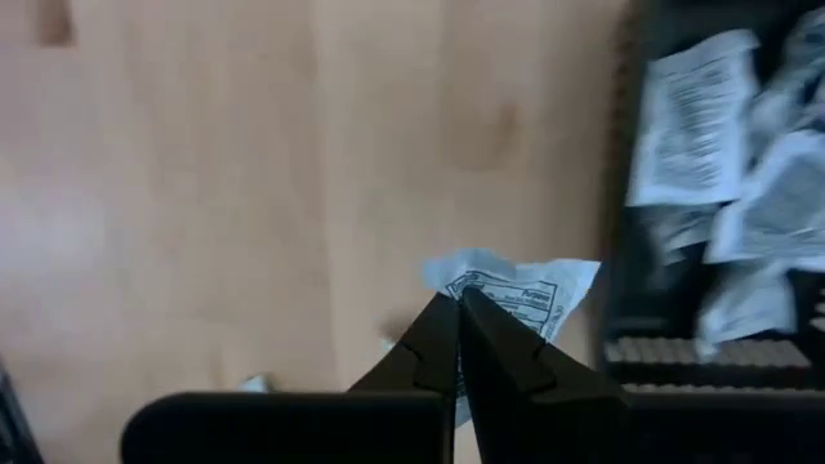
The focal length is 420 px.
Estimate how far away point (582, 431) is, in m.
0.042
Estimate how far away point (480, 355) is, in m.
0.079
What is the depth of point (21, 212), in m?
0.186
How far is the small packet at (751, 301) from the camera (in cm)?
16.2
